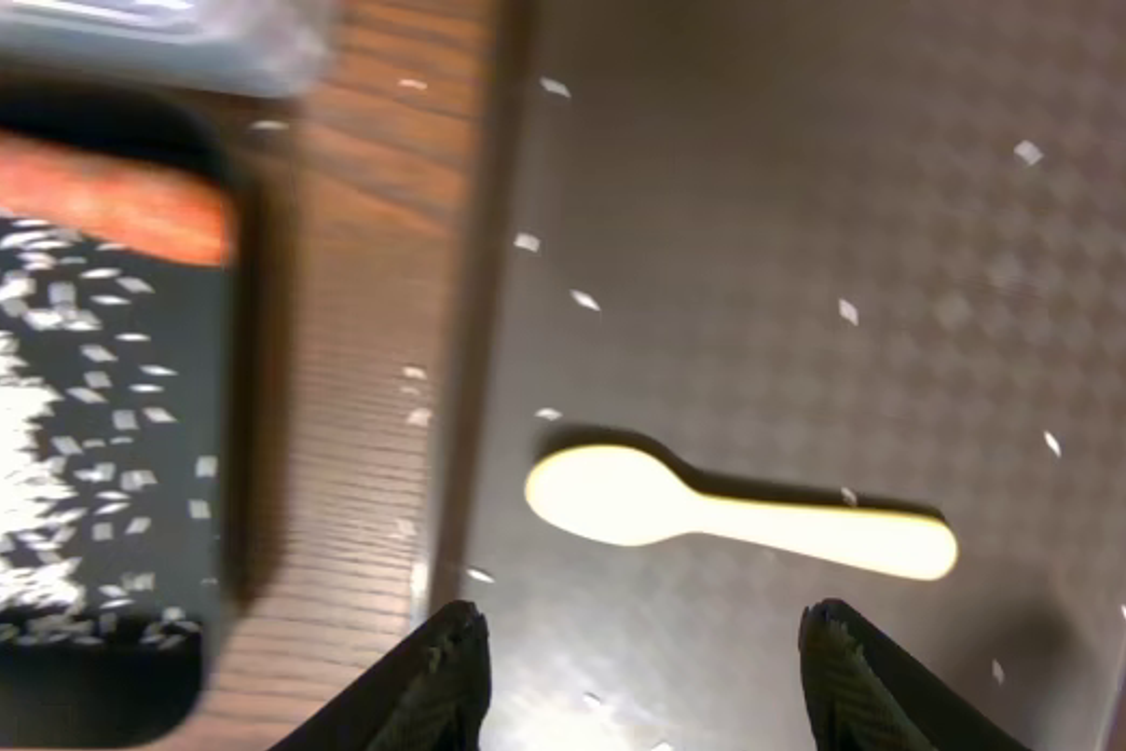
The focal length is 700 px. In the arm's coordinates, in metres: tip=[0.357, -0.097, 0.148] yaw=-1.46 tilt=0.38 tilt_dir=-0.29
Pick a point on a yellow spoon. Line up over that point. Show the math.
Yellow spoon: at (602, 488)
Where the gripper would land: (569, 438)
Error right in the picture ≈ 0.010 m
Error up in the picture ≈ -0.016 m
Picture right, in the arm's axes = (cos(yaw), sin(yaw)) = (cos(-1.46), sin(-1.46)) = (0.111, -0.994)
Picture up, in the arm's axes = (-sin(yaw), cos(yaw)) = (0.994, 0.111)
Move = error right × picture right + error up × picture up = 0.010 × (0.111, -0.994) + (-0.016) × (0.994, 0.111) = (-0.015, -0.012) m
Goal = tip + move = (0.357, -0.097) + (-0.015, -0.012) = (0.342, -0.109) m
Distance to move = √((-0.015)² + (-0.012)²) = 0.019 m
Lined up already (within 0.02 m)? 0.019 < 0.02, so yes
